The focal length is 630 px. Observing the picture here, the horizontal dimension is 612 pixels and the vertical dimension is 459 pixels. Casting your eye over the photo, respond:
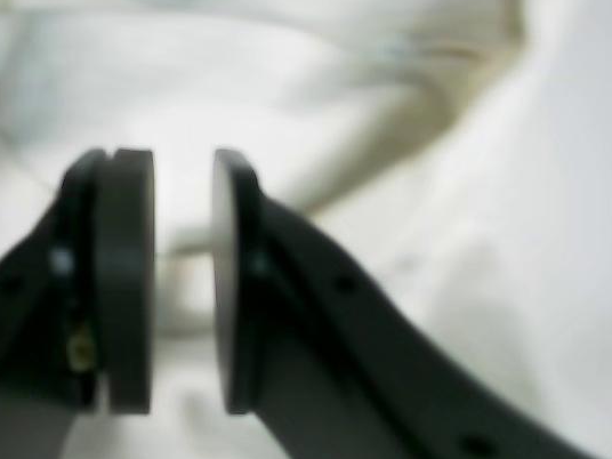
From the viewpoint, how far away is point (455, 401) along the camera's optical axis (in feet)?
0.223

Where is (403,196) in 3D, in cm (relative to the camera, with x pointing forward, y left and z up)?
(24.8, -3.5, 1.2)

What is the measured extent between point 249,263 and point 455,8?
0.743 feet

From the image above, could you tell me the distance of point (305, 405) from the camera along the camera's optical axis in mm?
85

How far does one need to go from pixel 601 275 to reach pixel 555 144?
53mm

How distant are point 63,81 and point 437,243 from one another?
0.165m

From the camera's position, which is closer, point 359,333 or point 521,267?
point 359,333

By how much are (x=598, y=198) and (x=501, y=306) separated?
0.192ft

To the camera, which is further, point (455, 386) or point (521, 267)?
point (521, 267)

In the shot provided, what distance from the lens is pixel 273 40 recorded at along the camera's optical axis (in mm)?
268

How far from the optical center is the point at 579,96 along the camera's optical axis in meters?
0.278

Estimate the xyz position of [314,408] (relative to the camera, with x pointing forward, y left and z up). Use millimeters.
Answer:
(82, -1, -23)

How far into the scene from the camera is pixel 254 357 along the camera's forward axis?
3.91 inches

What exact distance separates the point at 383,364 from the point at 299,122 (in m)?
0.194

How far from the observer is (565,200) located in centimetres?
26.2

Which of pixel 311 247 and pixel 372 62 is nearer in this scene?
pixel 311 247

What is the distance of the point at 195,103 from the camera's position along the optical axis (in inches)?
10.01

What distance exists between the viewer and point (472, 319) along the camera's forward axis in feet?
0.806

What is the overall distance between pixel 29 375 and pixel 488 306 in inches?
7.87

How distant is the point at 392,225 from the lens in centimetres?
24.6

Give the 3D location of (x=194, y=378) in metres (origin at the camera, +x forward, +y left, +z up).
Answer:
(0.217, 0.039, -0.052)
